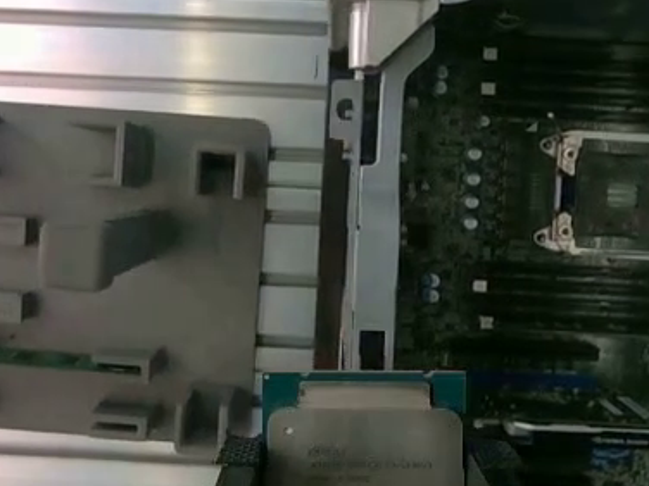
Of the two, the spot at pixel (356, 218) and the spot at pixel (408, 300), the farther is the spot at pixel (408, 300).
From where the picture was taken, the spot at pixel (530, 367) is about 421 millimetres away.
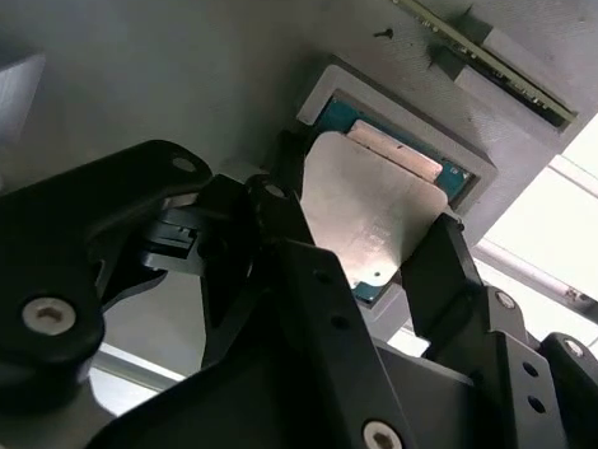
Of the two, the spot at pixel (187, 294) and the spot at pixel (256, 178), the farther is the spot at pixel (187, 294).
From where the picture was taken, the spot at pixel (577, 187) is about 161 millimetres away.
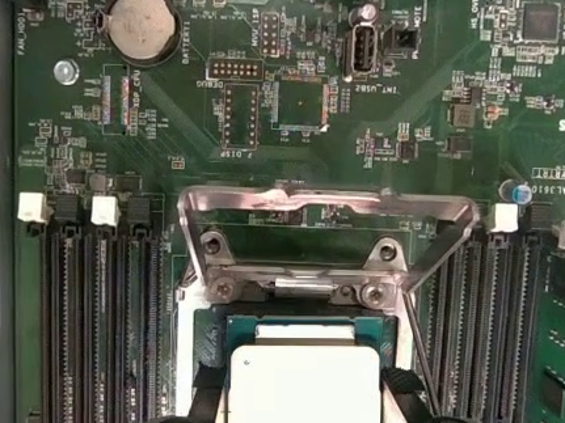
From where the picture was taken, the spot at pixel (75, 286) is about 163 millimetres away.
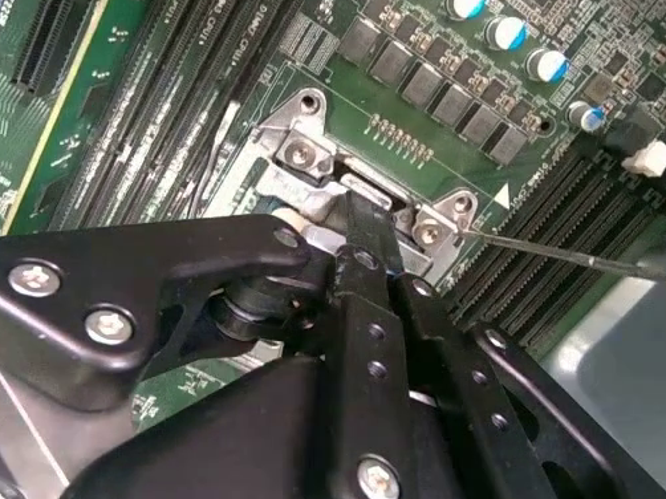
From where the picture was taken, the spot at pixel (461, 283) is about 176 millimetres away.
